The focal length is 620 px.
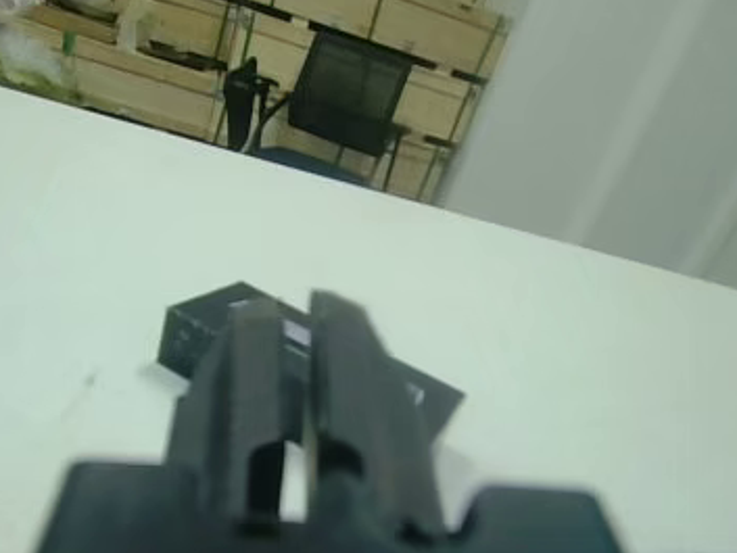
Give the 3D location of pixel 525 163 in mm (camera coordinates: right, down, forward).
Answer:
(617, -441, 2650)

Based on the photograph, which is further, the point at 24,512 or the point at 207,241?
the point at 207,241

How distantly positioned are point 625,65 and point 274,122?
1.329 meters

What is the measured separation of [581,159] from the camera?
2.659m

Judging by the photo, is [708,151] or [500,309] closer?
[500,309]

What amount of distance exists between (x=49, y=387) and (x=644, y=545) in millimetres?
225

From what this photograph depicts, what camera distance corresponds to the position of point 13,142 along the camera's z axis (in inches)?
17.12

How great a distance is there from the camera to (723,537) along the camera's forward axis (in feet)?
0.850

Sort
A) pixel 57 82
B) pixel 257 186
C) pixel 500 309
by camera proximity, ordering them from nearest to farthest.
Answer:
pixel 500 309 → pixel 257 186 → pixel 57 82

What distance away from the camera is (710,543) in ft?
0.825

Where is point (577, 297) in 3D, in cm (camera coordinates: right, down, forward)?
(17.3, 1.9, 54.5)

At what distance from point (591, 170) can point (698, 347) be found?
228.9 cm

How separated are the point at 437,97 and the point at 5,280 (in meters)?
2.617

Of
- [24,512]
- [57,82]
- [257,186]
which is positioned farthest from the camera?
[57,82]

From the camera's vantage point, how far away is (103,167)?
45.2 cm

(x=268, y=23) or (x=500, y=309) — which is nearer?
(x=500, y=309)

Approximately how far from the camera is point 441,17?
265.9cm

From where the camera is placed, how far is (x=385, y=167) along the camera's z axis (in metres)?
2.708

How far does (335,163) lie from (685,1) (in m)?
1.373

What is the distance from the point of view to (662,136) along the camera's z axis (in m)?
2.657

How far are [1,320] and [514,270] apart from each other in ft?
1.407

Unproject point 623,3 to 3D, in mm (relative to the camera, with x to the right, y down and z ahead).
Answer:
(902, -970, 2491)

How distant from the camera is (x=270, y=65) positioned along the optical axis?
8.514 feet
